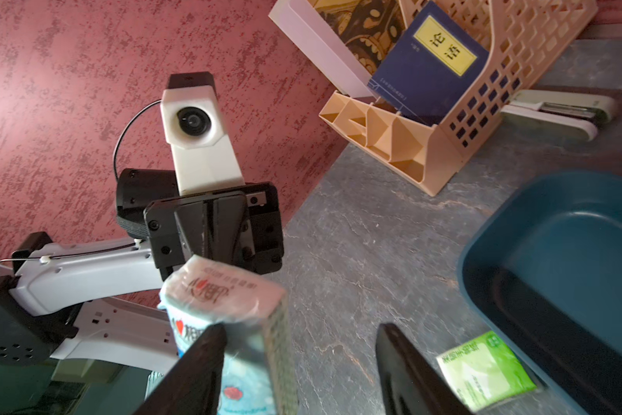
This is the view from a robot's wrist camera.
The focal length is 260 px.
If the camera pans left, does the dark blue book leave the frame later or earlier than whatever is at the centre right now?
earlier

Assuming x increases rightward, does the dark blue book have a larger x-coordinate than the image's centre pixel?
yes

